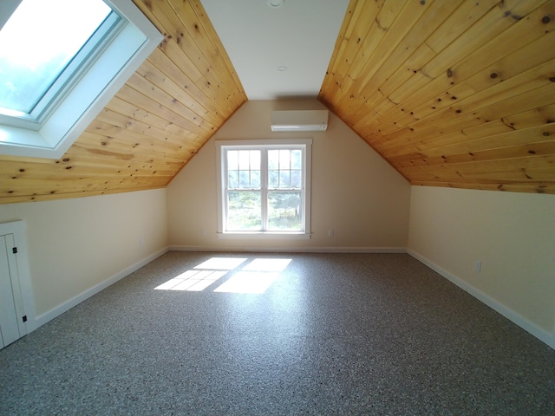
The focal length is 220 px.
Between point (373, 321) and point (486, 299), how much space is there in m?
1.34

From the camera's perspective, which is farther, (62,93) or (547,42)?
(62,93)

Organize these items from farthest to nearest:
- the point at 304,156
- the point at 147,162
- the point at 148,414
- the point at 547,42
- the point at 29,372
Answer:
the point at 304,156 → the point at 147,162 → the point at 29,372 → the point at 148,414 → the point at 547,42

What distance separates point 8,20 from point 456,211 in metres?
4.12

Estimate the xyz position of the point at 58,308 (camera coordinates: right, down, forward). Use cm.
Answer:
(-213, 98, 216)

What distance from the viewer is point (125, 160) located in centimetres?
246

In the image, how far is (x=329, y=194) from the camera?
3877 mm

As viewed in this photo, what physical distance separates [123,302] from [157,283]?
1.48 ft

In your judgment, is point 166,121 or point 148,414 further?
point 166,121

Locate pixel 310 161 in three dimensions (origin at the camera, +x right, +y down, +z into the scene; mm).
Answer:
(559, -797, 3814)

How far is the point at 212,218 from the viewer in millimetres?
4016

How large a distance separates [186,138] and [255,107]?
130 centimetres

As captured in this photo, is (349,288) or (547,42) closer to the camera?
(547,42)

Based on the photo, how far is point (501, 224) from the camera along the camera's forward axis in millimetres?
2217

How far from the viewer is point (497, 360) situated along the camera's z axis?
161cm

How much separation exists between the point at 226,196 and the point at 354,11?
3.11 m

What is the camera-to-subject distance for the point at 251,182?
4020 millimetres

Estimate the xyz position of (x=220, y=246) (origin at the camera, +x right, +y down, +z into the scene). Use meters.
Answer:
(-1.04, 0.71, 4.07)

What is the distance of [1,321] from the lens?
5.64ft

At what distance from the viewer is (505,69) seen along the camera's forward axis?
4.16 ft

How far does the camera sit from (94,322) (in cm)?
205

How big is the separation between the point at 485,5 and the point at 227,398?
2.53 metres

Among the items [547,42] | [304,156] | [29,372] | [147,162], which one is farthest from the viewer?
[304,156]
